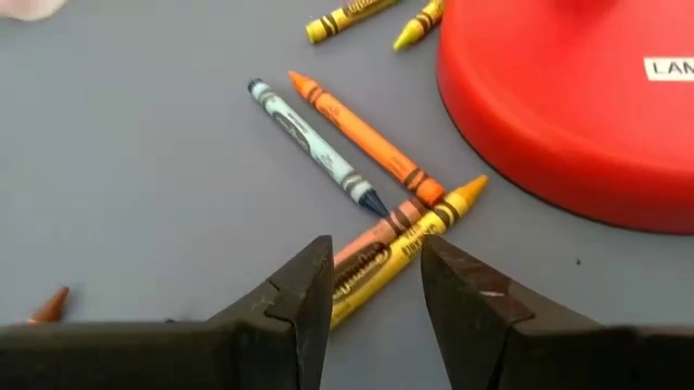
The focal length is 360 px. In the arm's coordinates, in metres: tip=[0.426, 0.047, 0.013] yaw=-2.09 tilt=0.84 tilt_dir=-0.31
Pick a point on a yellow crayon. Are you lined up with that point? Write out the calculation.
Yellow crayon: at (435, 217)
Spot straight below the gripper: (385, 264)
Gap right in the picture: about 0.018 m
Gap up in the picture: about 0.016 m
Picture right, in the arm's axes = (cos(yaw), sin(yaw)) = (cos(-2.09), sin(-2.09)) = (-0.496, -0.868)
Picture up, in the arm's axes = (-sin(yaw), cos(yaw)) = (0.868, -0.496)
Move = gap right * picture right + gap up * picture up = 0.018 * (-0.496, -0.868) + 0.016 * (0.868, -0.496) = (0.005, -0.024) m
New position = tip + move = (0.426, 0.047) + (0.005, -0.024) = (0.431, 0.023) m
Distance to move = sqrt(0.005^2 + (-0.024)^2) = 0.025 m
Lined up (within 0.02 m)? 0.025 >= 0.02, so no
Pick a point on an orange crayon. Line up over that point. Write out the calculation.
Orange crayon: at (363, 137)
Spot straight below the gripper: (385, 264)
Gap right in the picture: about -0.006 m
Gap up in the picture: about 0.052 m
Picture right, in the arm's axes = (cos(yaw), sin(yaw)) = (cos(-2.09), sin(-2.09)) = (-0.496, -0.868)
Picture up, in the arm's axes = (-sin(yaw), cos(yaw)) = (0.868, -0.496)
Move = gap right * picture right + gap up * picture up = -0.006 * (-0.496, -0.868) + 0.052 * (0.868, -0.496) = (0.048, -0.021) m
New position = tip + move = (0.426, 0.047) + (0.048, -0.021) = (0.474, 0.026) m
Distance to move = sqrt(0.048^2 + (-0.021)^2) = 0.052 m
Lined up before moving (within 0.02 m)? 0.052 >= 0.02, so no
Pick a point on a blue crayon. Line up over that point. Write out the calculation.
Blue crayon: at (309, 141)
Spot straight below the gripper: (385, 264)
Gap right in the picture: about -0.028 m
Gap up in the picture: about 0.052 m
Picture right, in the arm's axes = (cos(yaw), sin(yaw)) = (cos(-2.09), sin(-2.09)) = (-0.496, -0.868)
Picture up, in the arm's axes = (-sin(yaw), cos(yaw)) = (0.868, -0.496)
Move = gap right * picture right + gap up * picture up = -0.028 * (-0.496, -0.868) + 0.052 * (0.868, -0.496) = (0.059, -0.001) m
New position = tip + move = (0.426, 0.047) + (0.059, -0.001) = (0.485, 0.046) m
Distance to move = sqrt(0.059^2 + (-0.001)^2) = 0.059 m
Lined up before moving (within 0.02 m)? 0.059 >= 0.02, so no
